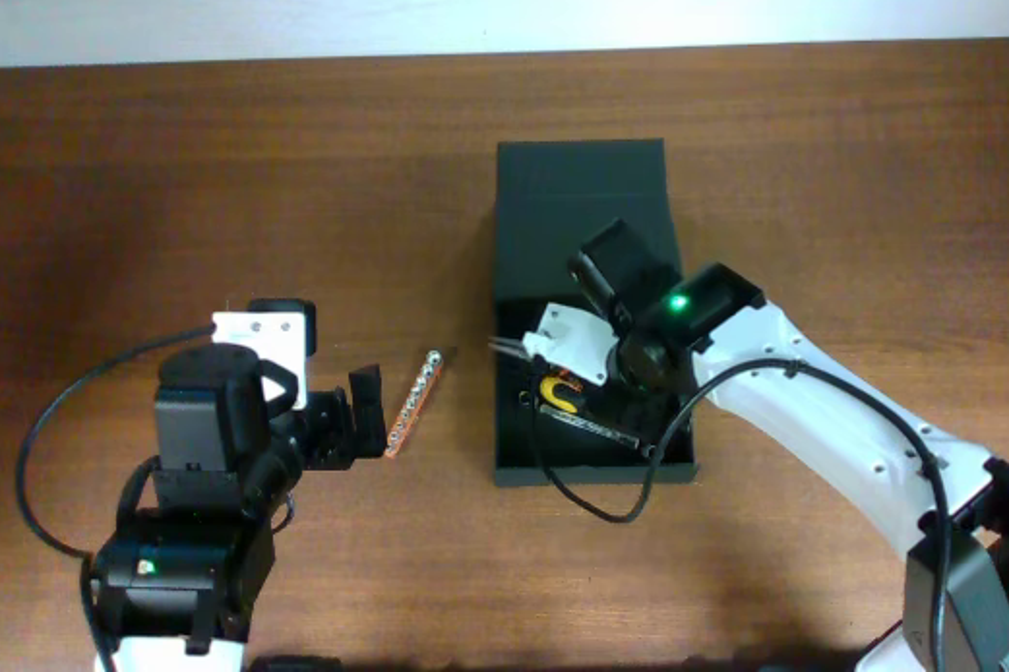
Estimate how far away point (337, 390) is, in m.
0.640
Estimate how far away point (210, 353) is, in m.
0.546
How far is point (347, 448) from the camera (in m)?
0.648
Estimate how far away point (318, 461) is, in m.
0.655
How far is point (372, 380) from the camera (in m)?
0.656
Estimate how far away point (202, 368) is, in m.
0.526
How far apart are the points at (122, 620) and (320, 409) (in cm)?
20.4
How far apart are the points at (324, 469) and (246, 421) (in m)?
0.132
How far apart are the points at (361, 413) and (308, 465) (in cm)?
5.4
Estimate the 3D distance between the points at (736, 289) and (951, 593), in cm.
22.9
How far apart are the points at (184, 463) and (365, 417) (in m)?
0.164
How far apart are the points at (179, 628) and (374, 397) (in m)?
0.231
